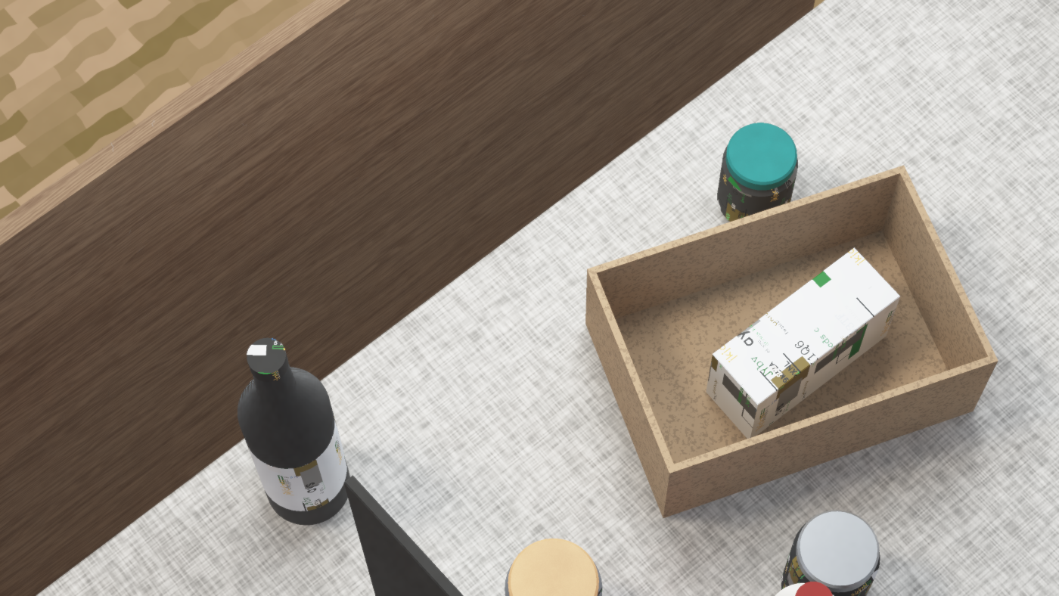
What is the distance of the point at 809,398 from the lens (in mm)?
1933

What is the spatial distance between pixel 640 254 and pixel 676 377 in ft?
0.460

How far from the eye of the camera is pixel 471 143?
2311mm

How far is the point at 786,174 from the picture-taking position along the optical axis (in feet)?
6.307

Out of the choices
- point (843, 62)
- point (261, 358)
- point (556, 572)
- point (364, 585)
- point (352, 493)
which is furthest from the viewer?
point (843, 62)

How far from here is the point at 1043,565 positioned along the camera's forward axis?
6.135ft

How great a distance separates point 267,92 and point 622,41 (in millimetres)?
580

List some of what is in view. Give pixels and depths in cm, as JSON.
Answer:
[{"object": "jar", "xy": [756, 171], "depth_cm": 192.3}]

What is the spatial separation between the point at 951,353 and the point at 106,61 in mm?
1372

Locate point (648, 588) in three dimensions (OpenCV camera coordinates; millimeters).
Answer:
(104, 254, 1866)

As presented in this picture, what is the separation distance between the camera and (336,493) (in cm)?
186.1

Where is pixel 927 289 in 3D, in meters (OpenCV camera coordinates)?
(0.359, -0.008, 1.924)

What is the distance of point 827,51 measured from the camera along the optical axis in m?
2.084

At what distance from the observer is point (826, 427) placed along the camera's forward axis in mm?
1820

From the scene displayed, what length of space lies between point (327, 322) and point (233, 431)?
176mm

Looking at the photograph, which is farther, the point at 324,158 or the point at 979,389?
the point at 324,158

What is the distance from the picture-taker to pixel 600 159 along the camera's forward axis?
2606 mm

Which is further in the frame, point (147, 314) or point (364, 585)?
point (147, 314)
